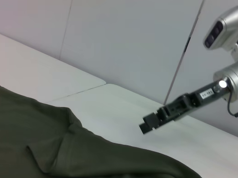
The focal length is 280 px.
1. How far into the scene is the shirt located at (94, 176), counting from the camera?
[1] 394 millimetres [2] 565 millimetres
1
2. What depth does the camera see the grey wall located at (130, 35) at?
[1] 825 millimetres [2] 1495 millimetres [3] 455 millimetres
1
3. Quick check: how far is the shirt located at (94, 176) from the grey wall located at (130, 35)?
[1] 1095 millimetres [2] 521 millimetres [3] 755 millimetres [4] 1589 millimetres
2
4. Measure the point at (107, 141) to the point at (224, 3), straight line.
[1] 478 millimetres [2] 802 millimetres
1
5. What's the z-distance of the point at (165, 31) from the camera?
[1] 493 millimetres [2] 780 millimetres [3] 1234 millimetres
2
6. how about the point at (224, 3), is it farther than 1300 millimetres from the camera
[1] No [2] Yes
1
